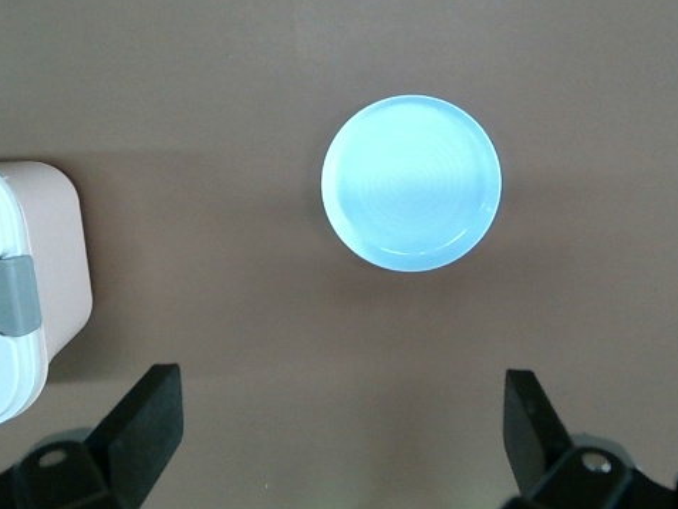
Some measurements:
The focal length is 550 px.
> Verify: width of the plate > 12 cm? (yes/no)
yes
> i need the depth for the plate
58.1 cm
